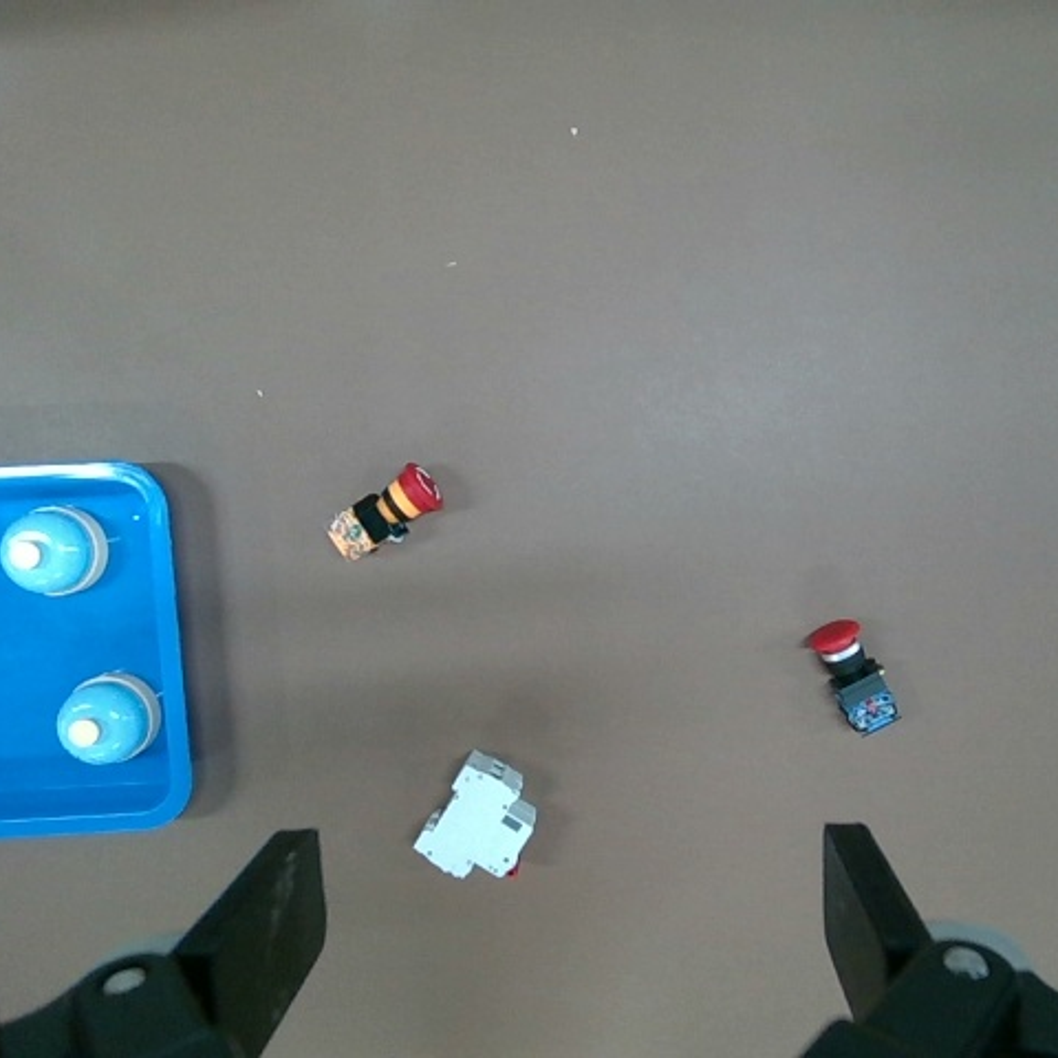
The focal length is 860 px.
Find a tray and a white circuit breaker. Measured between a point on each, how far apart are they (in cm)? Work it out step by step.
Tray: pixel (3, 651), depth ≈ 62.6 cm
White circuit breaker: pixel (483, 827), depth ≈ 60.5 cm
Offset across the image ≈ 38.1 cm
Depth offset = 62.6 − 60.5 = 2.1 cm
Distance = √(offset across the image² + depth offset²) = √(38.1² + 2.1²) = 38.2 cm
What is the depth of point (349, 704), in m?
0.633
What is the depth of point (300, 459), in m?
0.619
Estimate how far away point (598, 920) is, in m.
0.649
